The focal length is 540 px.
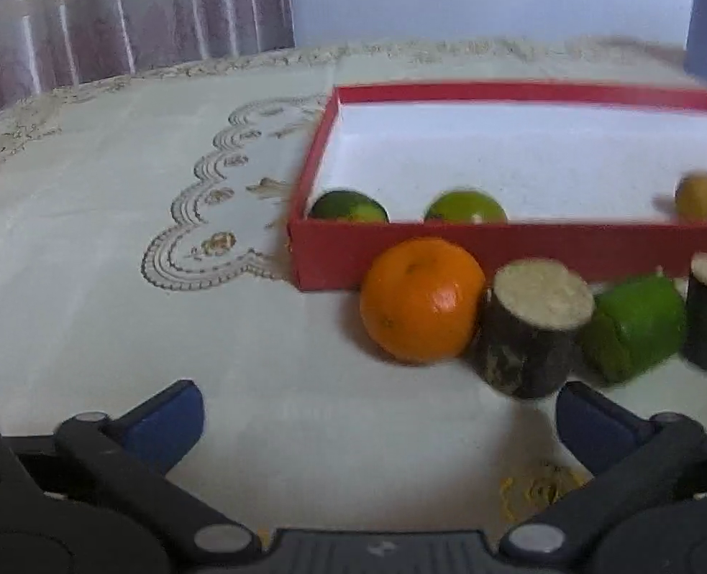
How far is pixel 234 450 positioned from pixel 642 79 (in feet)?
1.774

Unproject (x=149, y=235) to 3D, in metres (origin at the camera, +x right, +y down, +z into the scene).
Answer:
(-0.111, -0.027, 0.275)

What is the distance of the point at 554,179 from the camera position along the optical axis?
28.9 cm

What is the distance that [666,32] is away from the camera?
946 millimetres

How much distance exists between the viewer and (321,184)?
0.274 m

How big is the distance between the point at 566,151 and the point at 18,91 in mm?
828

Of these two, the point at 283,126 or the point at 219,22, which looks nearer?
the point at 283,126

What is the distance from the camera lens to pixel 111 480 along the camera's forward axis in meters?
0.074

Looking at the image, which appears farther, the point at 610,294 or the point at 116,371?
the point at 116,371

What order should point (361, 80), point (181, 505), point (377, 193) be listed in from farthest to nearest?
point (361, 80), point (377, 193), point (181, 505)

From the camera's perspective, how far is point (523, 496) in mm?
138

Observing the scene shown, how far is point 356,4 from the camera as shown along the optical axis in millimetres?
1176

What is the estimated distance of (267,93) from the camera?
0.470 meters

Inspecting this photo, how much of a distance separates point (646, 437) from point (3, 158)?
523mm

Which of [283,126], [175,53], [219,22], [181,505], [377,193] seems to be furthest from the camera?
[219,22]

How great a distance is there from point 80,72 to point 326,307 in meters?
0.922

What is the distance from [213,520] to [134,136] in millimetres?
415

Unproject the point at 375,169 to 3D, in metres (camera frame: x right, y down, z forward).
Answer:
(0.013, -0.070, 0.313)

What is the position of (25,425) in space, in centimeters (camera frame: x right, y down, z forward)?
(-12.3, 5.3, 16.9)

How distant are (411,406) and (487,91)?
256mm

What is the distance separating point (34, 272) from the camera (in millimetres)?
255

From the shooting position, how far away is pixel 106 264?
257 millimetres

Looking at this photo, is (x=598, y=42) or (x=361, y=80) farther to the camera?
(x=598, y=42)
